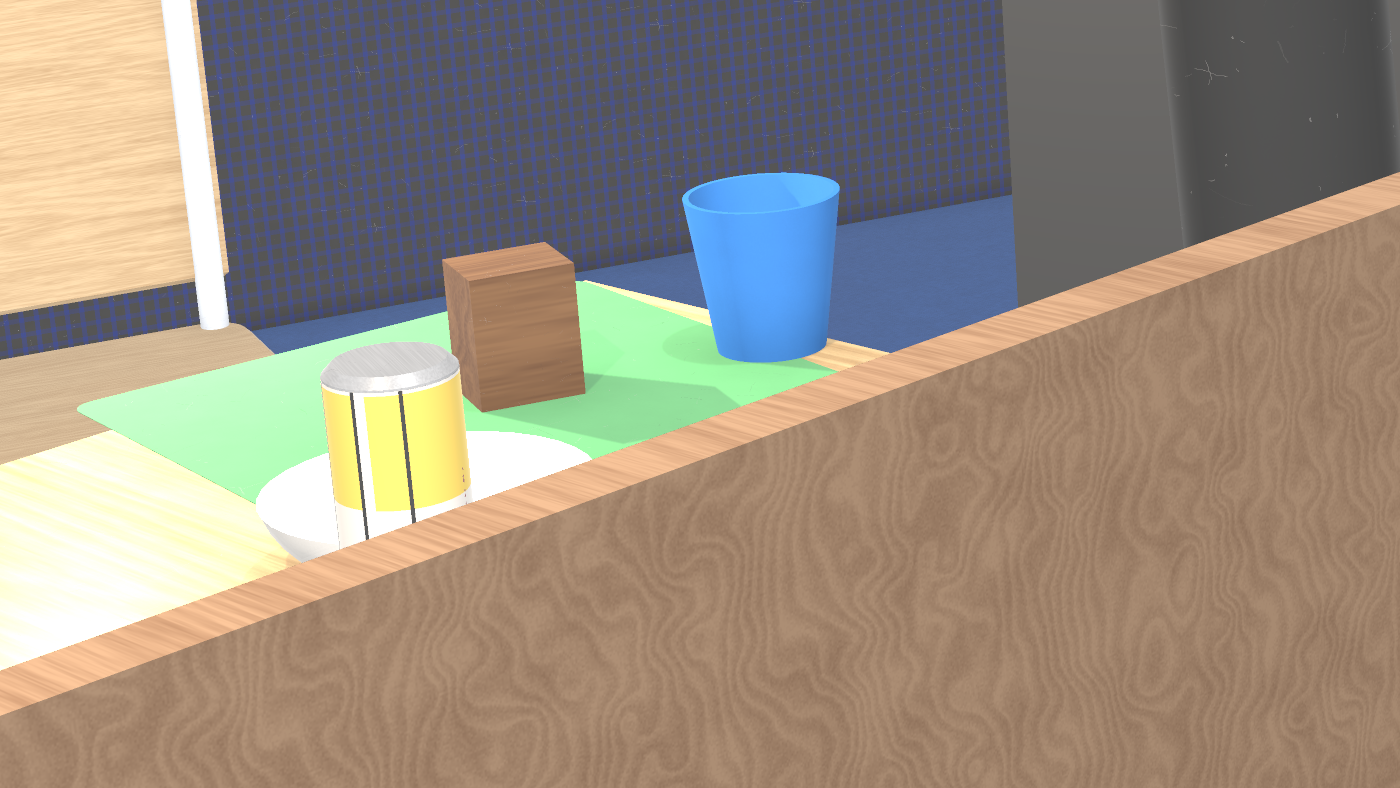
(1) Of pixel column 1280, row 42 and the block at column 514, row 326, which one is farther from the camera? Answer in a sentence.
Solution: Of the block at column 514, row 326 and pixel column 1280, row 42, the one with the larger depth is the block at column 514, row 326.
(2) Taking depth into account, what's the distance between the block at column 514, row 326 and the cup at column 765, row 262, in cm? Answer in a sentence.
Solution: Measured in 3D, the distance from the block at column 514, row 326 to the cup at column 765, row 262 is 13 centimetres.
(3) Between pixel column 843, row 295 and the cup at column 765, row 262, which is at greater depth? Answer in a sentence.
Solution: Of pixel column 843, row 295 and the cup at column 765, row 262, the one with the larger depth is pixel column 843, row 295.
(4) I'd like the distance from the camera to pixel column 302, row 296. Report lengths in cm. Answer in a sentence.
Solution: Looking through the camera, pixel column 302, row 296 is about 522 centimetres away.
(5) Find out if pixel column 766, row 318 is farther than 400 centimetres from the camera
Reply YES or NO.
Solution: NO
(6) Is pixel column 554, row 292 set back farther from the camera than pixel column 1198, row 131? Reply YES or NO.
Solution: YES
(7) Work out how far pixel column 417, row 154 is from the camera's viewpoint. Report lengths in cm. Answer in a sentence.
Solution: The camera is separated from pixel column 417, row 154 by 523 centimetres.
